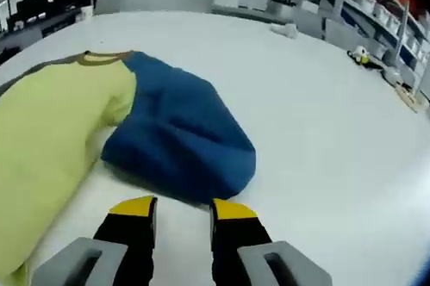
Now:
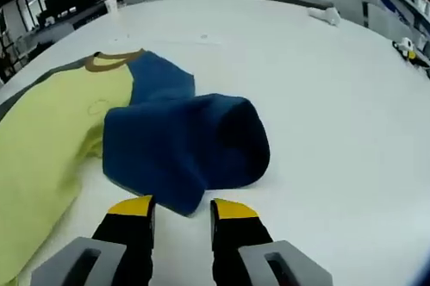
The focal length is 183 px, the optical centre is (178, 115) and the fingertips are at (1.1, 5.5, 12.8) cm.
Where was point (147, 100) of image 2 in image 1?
[149, 93]
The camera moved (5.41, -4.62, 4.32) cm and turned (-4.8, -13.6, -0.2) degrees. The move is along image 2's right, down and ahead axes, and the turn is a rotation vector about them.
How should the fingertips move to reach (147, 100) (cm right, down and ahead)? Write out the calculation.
Match in image 1: (149, 93)
Lens distortion: small
Corrected for the turn = (149, 93) rotated by (4.8, 13.6, 0.2) degrees = (193, 77)
Parallax in x = 193 - 147 = 46 px
Pixels from centre = 193 - 178 = 15 px
Depth = (focal length * move right - pixels from centre * move ahead) / parallax = (183 * 5.41 - 15 * 4.32) / 46 = (990.03 - 64.8) / 46 = 925.23 / 46 = 20.1 cm
Right of the camera = (x - centre x) * depth / focal length = (147 - 178) * 20.1 / 183 = -3.4 cm
Down from the camera = (y - centre y) * depth / focal length = (100 - 115) * 20.1 / 183 = -1.6 cm
Offset = (right, down, depth) - fingertips = (-3.4, -1.6, 20.1) - (1.1, 5.5, 12.8) = (-4.5, -7.1, 7.3) cm
Between the fingers? no
